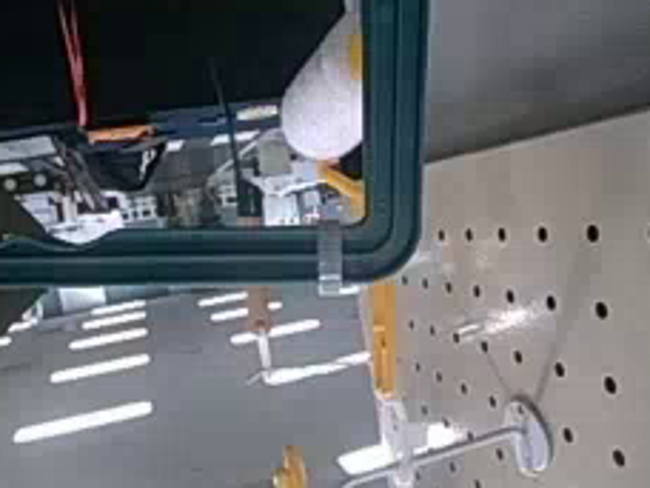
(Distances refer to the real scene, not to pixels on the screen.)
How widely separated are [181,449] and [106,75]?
305.3cm

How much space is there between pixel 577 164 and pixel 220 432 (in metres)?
4.09

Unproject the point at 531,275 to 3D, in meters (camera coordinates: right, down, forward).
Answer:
(0.088, 0.014, 0.269)

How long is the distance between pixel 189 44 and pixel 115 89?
0.21m

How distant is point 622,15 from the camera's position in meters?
0.24

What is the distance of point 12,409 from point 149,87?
162.11 inches

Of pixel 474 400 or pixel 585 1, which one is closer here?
pixel 585 1

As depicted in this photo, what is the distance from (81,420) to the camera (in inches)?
172.49

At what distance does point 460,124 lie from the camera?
357mm

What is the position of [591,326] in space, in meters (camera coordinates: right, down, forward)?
(0.101, 0.032, 0.238)

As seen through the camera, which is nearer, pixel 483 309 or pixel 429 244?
pixel 483 309

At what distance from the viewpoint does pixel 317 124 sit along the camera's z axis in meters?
0.28

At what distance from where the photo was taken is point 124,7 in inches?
56.39

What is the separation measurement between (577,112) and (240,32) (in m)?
1.40

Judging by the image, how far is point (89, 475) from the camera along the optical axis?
375.7 cm

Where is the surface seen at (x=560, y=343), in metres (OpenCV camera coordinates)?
(0.097, 0.042, 0.258)

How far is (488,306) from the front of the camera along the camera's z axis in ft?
1.01

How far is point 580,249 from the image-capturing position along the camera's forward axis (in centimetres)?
23.8

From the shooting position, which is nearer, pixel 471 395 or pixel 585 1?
pixel 585 1

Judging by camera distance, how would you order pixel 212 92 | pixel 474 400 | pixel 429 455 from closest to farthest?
pixel 429 455, pixel 474 400, pixel 212 92

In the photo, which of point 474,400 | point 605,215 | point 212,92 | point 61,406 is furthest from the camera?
point 61,406

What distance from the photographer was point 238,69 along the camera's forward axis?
1.55m

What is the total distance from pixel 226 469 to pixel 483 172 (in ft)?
12.16
